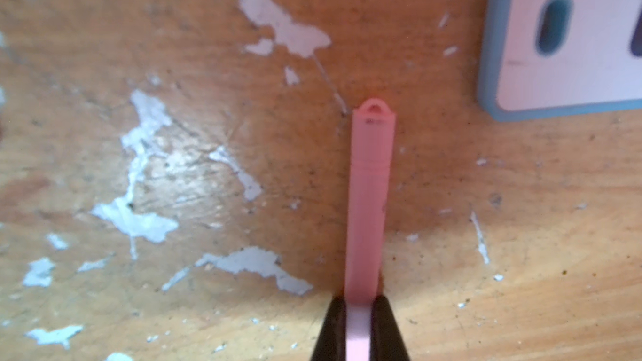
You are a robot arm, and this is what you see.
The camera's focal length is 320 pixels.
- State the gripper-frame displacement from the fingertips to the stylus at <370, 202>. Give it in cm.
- Right: 0.1 cm / up: 4.1 cm / back: 0.2 cm
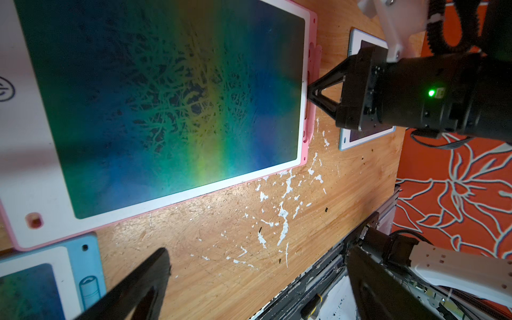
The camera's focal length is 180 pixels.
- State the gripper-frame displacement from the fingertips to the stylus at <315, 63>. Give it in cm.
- Right: 8.0 cm / up: 8.3 cm / forward: 21.3 cm
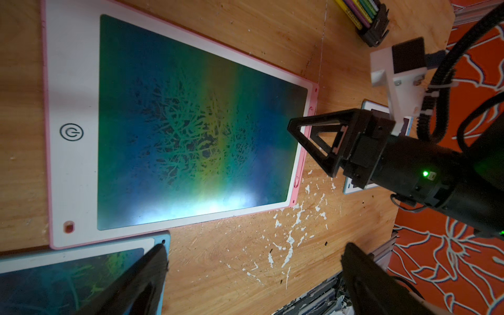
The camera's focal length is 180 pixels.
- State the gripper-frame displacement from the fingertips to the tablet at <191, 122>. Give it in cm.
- Left: 6.5 cm / up: 3.2 cm / forward: 11.4 cm
